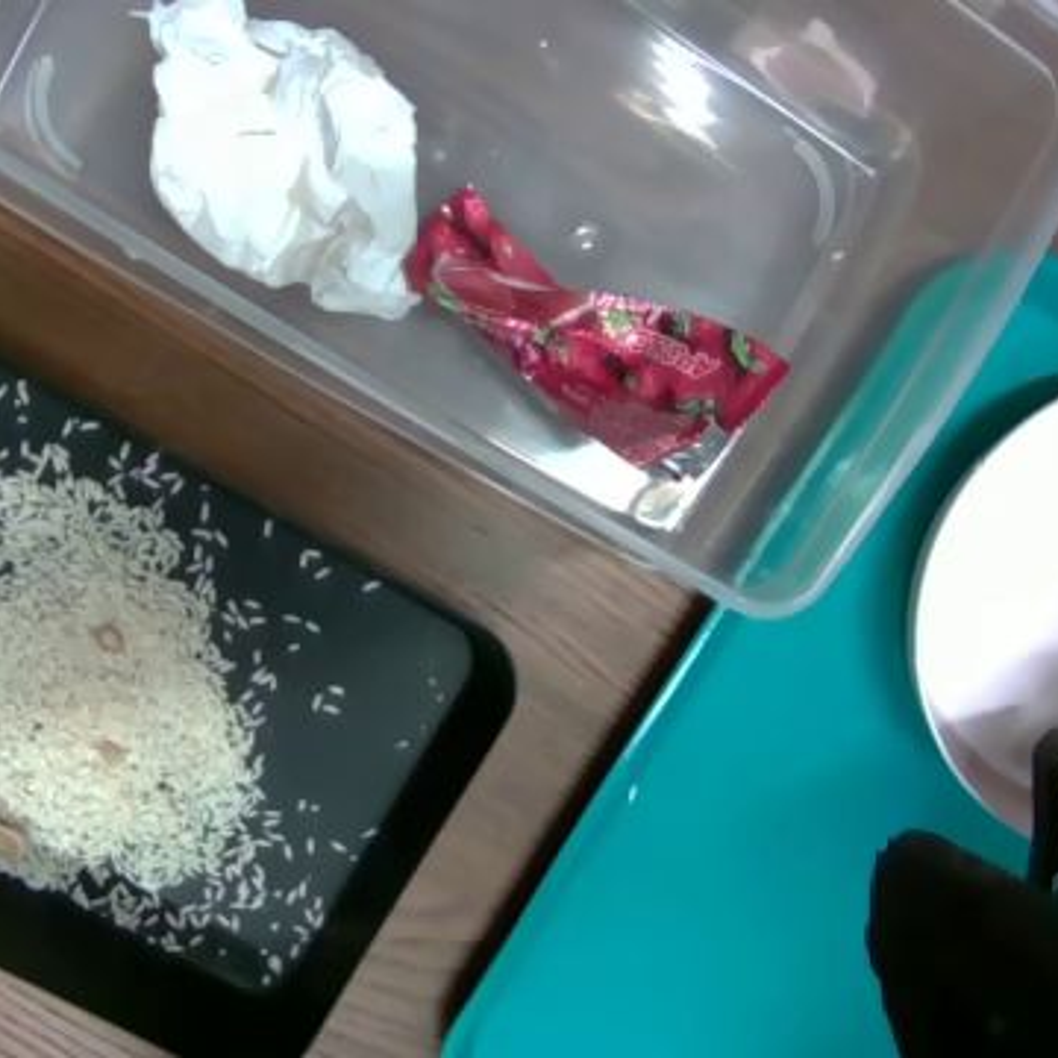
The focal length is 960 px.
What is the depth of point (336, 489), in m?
0.356
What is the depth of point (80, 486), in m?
0.347
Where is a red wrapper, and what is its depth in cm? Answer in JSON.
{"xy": [609, 336], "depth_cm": 31.6}
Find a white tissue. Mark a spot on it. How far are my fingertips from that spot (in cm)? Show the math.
Where the fingertips would meet: at (412, 869), depth ~ 9.5 cm
White tissue: at (263, 148), depth ~ 30.4 cm
Ahead = object depth - fingertip depth = 30.4 - 9.5 = 20.9 cm
Right of the fingertips ~ -5.0 cm
Down from the fingertips ~ -15.6 cm
Straight-line distance = sqrt(ahead**2 + right**2 + down**2) = sqrt(20.9**2 + (-5.0)**2 + (-15.6)**2) = 26.6 cm
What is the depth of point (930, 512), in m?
0.369
